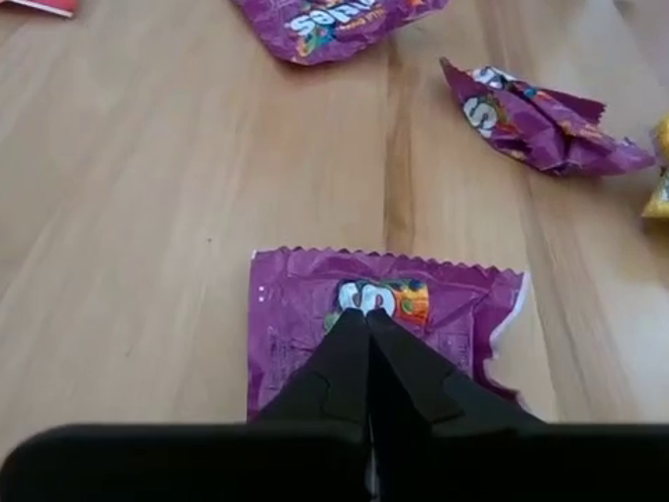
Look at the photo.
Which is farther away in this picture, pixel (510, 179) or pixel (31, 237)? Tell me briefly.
I think pixel (510, 179).
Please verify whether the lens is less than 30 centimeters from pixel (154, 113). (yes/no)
Yes
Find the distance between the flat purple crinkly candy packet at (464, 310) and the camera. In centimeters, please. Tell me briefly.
12 centimeters.
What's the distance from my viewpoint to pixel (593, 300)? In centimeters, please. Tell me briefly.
Around 14 centimeters.
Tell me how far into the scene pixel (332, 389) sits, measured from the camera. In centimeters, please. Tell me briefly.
Somewhere near 7 centimeters.
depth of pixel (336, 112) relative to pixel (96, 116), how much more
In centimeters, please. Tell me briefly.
Around 2 centimeters deeper.
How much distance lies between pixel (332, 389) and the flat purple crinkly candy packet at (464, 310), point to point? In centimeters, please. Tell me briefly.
About 6 centimeters apart.
